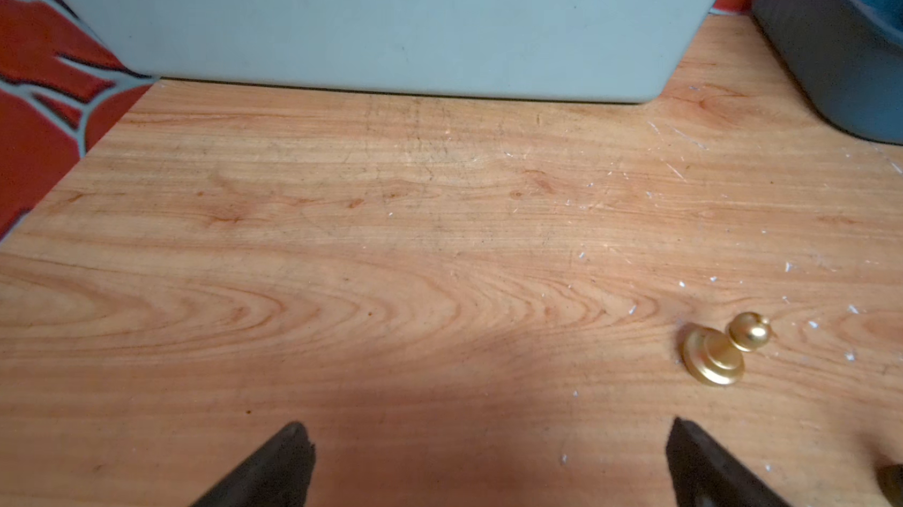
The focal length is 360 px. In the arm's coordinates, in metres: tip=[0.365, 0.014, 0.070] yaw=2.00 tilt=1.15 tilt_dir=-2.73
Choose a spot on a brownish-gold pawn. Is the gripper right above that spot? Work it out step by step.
Brownish-gold pawn: at (714, 350)
Spot straight below the gripper: (481, 472)
Offset right in the image ≈ 0.099 m
Offset up in the image ≈ 0.039 m
Image right, in the arm's axes = (cos(yaw), sin(yaw)) = (cos(2.00), sin(2.00)) = (-0.416, 0.909)
Image up, in the arm's axes = (-sin(yaw), cos(yaw)) = (-0.909, -0.416)
Move = offset right × image right + offset up × image up = 0.099 × (-0.416, 0.909) + 0.039 × (-0.909, -0.416) = (-0.077, 0.074) m
Goal = tip + move = (0.365, 0.014) + (-0.077, 0.074) = (0.288, 0.088) m
Length of the move = √((-0.077)² + 0.074²) = 0.107 m
Lined up (within 0.02 m)? 0.107 ≥ 0.02, so no
